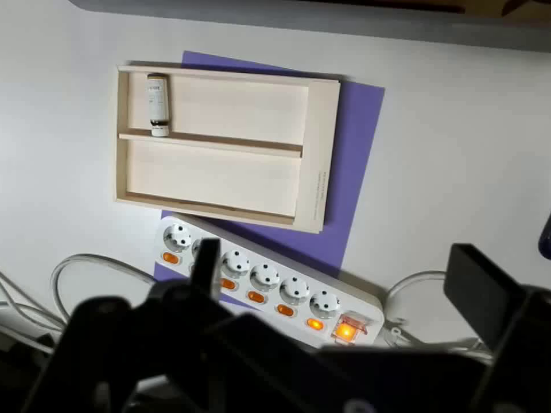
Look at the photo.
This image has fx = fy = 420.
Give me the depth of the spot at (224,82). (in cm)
52.9 centimeters
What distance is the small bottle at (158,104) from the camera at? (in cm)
53.1 centimeters
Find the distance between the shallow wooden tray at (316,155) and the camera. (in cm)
52.6 centimeters
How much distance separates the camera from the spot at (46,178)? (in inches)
23.5 inches
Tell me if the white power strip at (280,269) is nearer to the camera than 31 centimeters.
no
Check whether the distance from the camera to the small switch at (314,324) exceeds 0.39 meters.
yes
